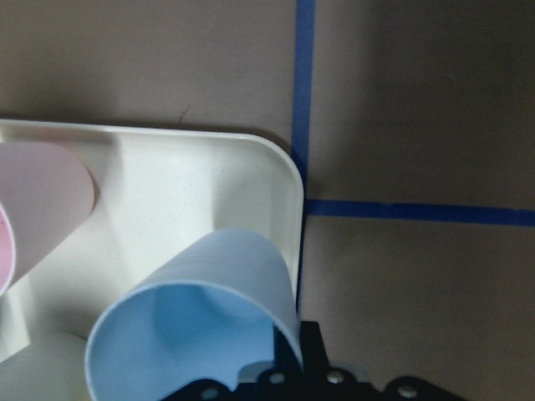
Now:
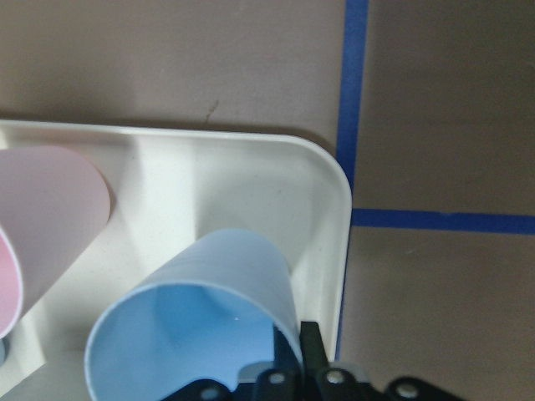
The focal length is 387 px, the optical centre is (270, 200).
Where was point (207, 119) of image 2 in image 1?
[181, 120]
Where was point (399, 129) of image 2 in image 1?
[344, 130]
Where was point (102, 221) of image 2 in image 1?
[86, 210]
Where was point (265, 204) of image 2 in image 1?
[230, 195]
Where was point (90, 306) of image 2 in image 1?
[74, 290]
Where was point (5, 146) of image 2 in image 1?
[3, 141]
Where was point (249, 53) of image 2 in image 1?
[216, 64]
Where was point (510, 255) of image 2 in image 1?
[442, 241]
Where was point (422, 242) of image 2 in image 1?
[367, 229]
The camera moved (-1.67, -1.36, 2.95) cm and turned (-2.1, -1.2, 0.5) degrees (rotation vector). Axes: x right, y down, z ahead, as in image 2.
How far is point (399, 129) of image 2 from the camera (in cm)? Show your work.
In image 1: (344, 130)
Lens distortion: small
Without the rotation = (344, 130) rotated by (2.1, 1.2, -0.5) degrees = (352, 114)
Parallax in x = 352 - 399 = -47 px
Pixels from centre = 352 - 270 = 82 px
Depth = (focal length * move right - pixels from centre * move ahead) / parallax = (387 * (-1.67) - 82 * 2.95) / (-47) = (-646.29 - 241.9) / (-47) = -888.19 / (-47) = 18.9 cm
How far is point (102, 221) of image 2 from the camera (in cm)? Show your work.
In image 1: (86, 210)
Lens distortion: small
Without the rotation = (86, 210) rotated by (2.1, 1.2, -0.5) degrees = (96, 197)
Parallax in y = 197 - 221 = -24 px
Pixels from centre = 197 - 200 = -3 px
Depth = (focal length * move down - pixels from centre * move ahead) / parallax = (387 * (-1.36) - (-3) * 2.95) / (-24) = (-526.32 - (-8.85)) / (-24) = -517.47 / (-24) = 21.6 cm
